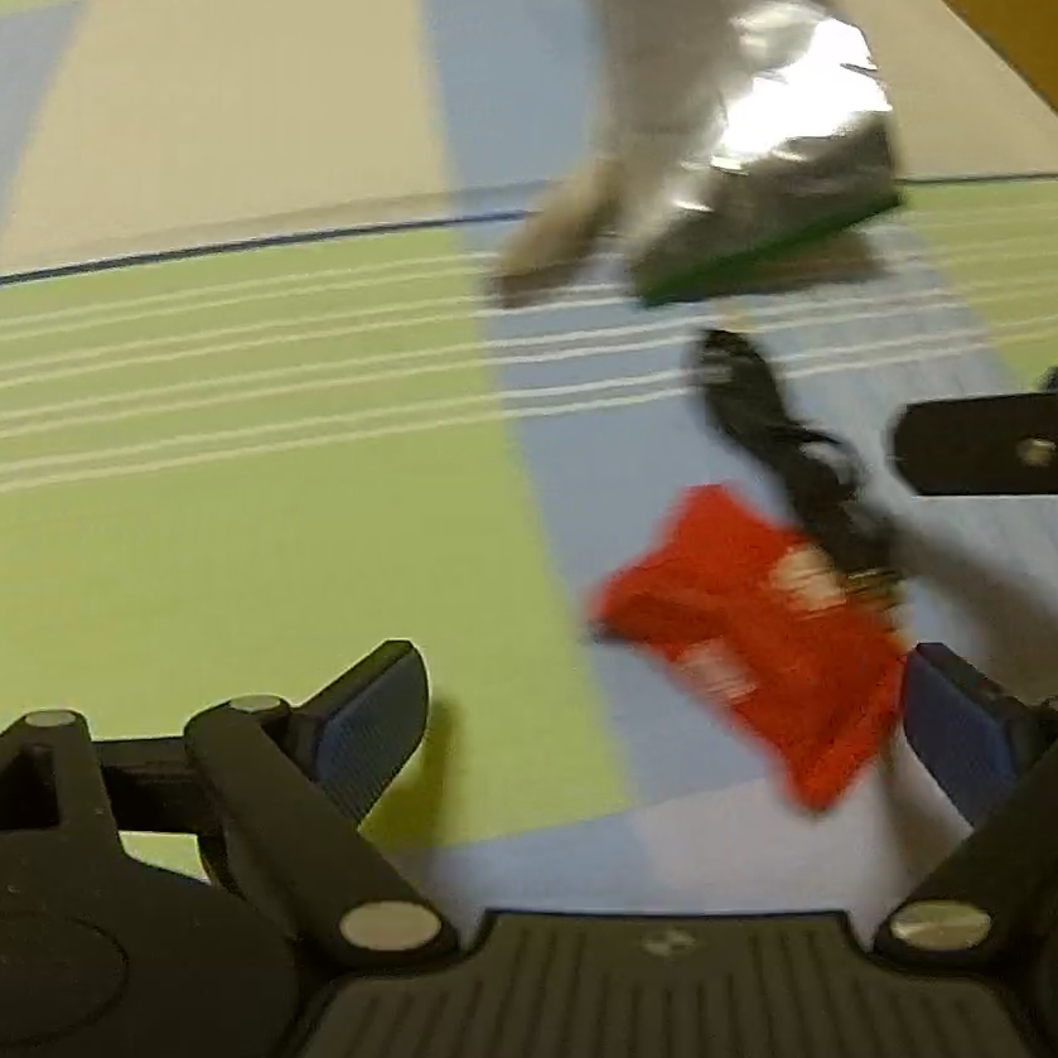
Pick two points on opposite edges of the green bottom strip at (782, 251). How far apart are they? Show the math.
Real size ≈ 7.0 cm
Endpoints: (644, 303), (877, 216)
Size in pixels = √((877 − 644)² + (303 − 216)²) = 249 px
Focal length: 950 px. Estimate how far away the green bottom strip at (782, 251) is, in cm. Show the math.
Depth = focal length × real size / size in pixels = 950 × 7.0 / 249 = 26.7 cm
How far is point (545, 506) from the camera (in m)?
0.213
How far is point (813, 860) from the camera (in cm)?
17.2
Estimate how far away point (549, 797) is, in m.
0.172
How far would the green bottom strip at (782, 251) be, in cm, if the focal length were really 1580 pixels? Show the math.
Depth = focal length × real size / size in pixels = 1580 × 7.0 / 249 = 44.4 cm
